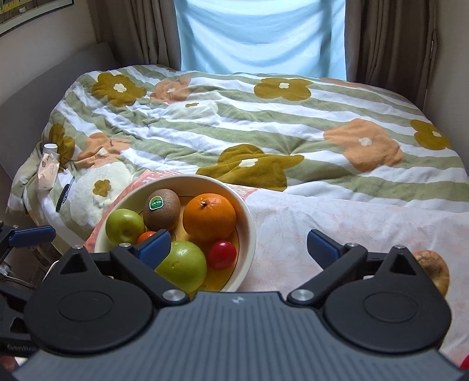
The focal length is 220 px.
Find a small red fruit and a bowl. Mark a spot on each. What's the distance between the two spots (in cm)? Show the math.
Small red fruit: at (222, 256), depth ≈ 21.5 cm
Bowl: at (186, 185), depth ≈ 29.6 cm
Difference across the image ≈ 8.8 cm
Depth difference = 29.6 - 21.5 = 8.1 cm
Total distance = √(difference across the image² + depth difference²) = √(8.8² + 8.1²) = 12.0 cm
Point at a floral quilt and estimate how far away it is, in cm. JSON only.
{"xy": [328, 138], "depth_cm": 68.3}
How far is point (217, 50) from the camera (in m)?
1.31
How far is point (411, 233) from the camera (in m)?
0.23
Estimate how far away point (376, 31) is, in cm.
82.5
